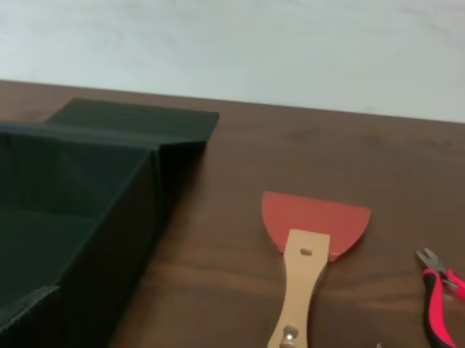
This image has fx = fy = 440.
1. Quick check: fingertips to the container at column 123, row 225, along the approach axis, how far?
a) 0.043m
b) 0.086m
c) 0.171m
c)
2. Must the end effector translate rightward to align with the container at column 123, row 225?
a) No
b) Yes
a)
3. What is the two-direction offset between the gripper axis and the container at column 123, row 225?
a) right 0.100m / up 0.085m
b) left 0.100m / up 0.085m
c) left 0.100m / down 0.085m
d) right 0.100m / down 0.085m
c)
